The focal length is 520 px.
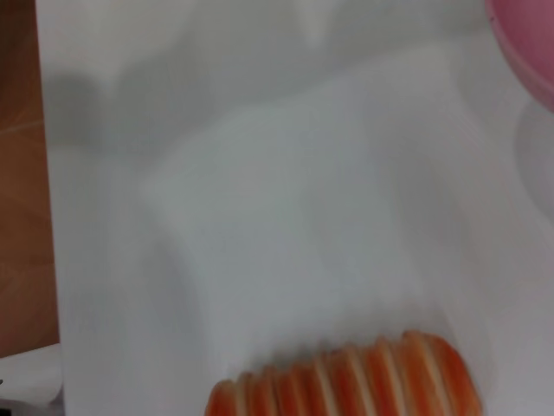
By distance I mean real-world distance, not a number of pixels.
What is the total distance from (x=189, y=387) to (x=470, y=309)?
177 millimetres

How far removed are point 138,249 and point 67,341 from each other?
7.2 centimetres

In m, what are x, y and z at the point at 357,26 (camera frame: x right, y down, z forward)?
(0.059, -0.146, 0.421)

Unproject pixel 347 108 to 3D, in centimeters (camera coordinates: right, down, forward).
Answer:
(4.8, -7.4, 38.9)

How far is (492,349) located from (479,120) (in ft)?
0.526

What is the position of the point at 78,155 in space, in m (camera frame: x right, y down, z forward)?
(-0.152, -0.040, 0.392)

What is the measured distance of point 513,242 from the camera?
13.17 inches

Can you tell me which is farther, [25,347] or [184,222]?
[25,347]

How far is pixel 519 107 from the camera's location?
1.232 feet

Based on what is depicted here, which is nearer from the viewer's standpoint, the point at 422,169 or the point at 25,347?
the point at 422,169

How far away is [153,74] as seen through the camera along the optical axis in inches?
16.38

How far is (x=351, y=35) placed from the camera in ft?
1.370

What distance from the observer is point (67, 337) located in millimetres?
338

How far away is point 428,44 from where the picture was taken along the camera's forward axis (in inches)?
16.05

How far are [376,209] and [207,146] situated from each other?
132mm

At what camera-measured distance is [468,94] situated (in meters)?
0.385

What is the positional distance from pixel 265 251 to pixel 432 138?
0.143m

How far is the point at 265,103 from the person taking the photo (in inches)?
15.62

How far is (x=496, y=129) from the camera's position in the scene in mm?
371

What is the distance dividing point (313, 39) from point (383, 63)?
0.194 ft
